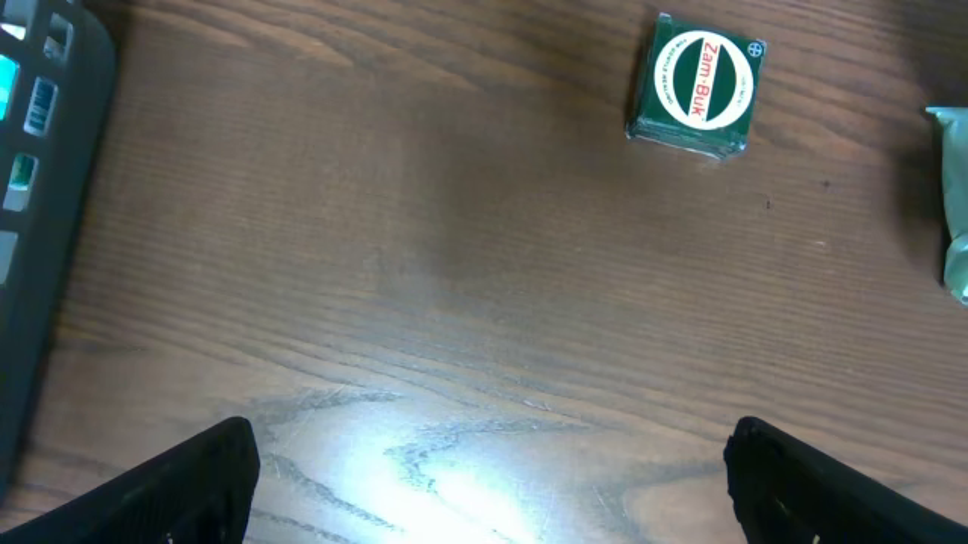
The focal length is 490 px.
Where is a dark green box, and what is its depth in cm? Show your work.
Location: (701, 62)
Opposite edges: (683, 147), (711, 30)
Apparent size = √((711 - 683)² + (147 - 30)²) = 120 px
Physical size ≈ 6.5 cm
Depth = focal length × physical size / apparent size = 490 × 6.5 / 120 = 26.5 cm
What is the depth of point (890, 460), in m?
0.281
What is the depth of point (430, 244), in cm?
28.3
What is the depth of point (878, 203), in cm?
29.2
